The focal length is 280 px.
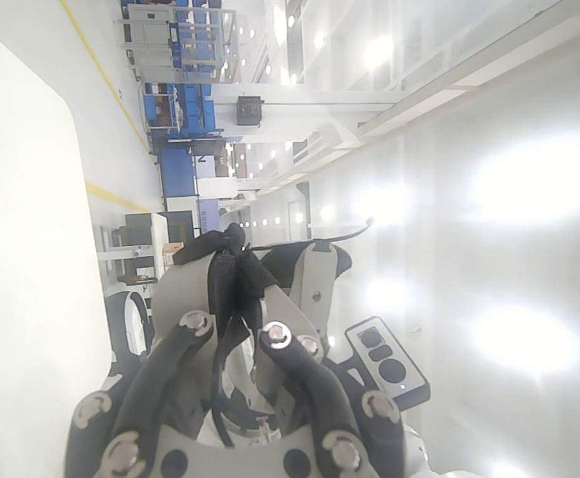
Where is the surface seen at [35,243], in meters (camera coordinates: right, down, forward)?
(-0.345, 0.006, 0.332)

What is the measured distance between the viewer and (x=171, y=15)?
4.959 metres

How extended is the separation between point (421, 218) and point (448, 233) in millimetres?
463

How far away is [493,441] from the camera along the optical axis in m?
3.585

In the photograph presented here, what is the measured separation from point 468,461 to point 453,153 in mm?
3823

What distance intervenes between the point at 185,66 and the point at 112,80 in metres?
2.142

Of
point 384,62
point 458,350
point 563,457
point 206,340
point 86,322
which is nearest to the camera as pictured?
point 206,340

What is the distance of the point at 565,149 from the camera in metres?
2.554

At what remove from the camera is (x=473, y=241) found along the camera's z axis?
356.8cm

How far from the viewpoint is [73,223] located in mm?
455

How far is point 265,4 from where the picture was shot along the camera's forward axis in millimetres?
6347

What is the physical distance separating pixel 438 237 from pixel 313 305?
13.812 ft

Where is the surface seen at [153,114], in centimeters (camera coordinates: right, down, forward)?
(-270.8, -240.2, 539.8)

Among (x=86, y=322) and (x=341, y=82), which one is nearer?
(x=86, y=322)

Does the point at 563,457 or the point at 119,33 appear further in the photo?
the point at 119,33

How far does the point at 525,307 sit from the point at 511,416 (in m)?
1.328

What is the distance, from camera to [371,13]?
4806 mm

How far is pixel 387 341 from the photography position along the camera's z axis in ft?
0.824

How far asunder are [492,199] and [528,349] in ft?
4.701

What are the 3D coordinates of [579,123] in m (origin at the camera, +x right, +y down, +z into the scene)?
(2.167, -0.863, 2.704)

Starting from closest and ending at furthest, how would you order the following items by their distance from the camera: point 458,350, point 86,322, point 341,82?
1. point 86,322
2. point 458,350
3. point 341,82

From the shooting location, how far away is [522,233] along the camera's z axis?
10.153ft

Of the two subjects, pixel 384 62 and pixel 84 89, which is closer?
pixel 84 89
